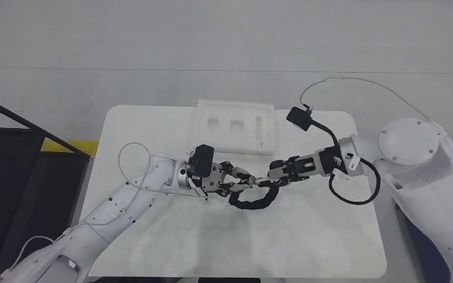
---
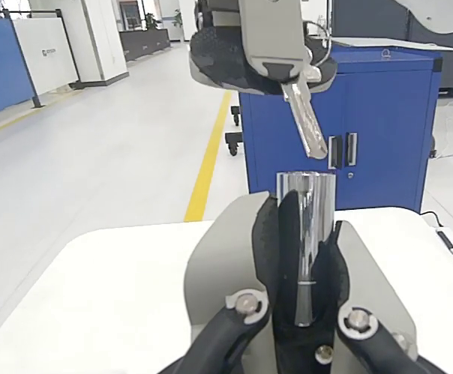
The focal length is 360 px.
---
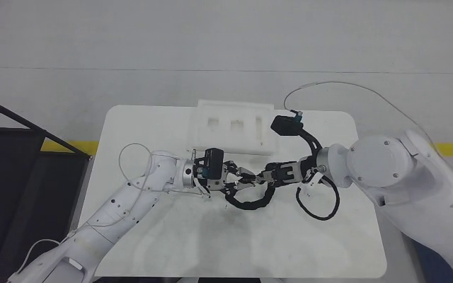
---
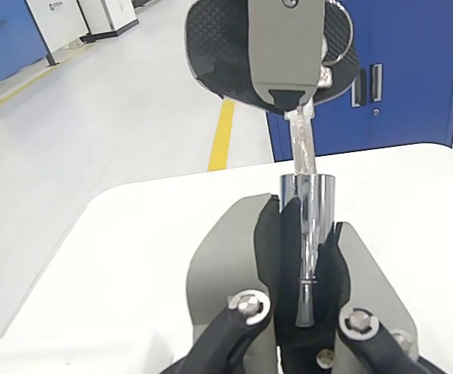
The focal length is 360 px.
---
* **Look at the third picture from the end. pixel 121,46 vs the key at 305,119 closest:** the key at 305,119
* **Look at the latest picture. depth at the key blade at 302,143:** 4.8 inches
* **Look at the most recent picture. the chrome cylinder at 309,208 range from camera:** 4.5 inches
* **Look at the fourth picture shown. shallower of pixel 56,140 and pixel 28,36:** pixel 56,140
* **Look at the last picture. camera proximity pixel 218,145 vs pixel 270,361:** pixel 270,361
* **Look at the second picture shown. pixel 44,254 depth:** 72.7 inches
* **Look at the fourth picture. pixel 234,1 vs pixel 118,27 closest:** pixel 234,1
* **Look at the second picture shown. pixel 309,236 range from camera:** 4.5 inches
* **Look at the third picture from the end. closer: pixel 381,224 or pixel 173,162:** pixel 381,224
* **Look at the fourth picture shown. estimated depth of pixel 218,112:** 106.0 inches
